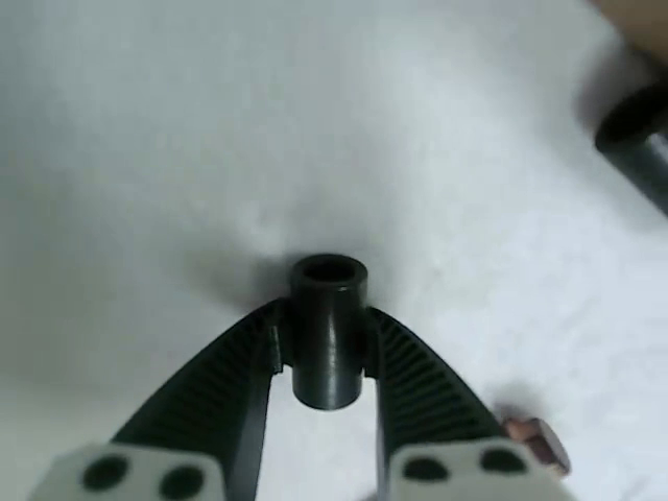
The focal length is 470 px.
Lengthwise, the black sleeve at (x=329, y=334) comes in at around 4.6 cm.
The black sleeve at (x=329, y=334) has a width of 2.3 cm.
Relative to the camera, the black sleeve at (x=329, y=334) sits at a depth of 12.5 cm.
